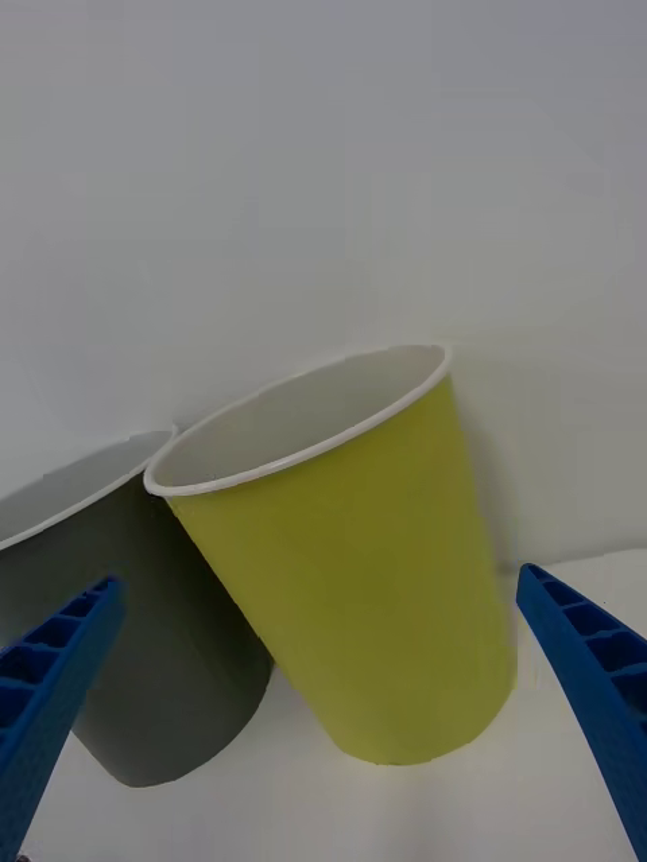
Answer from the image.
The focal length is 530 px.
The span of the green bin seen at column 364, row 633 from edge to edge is seven inches.
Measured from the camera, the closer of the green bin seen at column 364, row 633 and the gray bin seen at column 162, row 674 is the green bin.
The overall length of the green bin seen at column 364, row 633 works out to eleven inches.
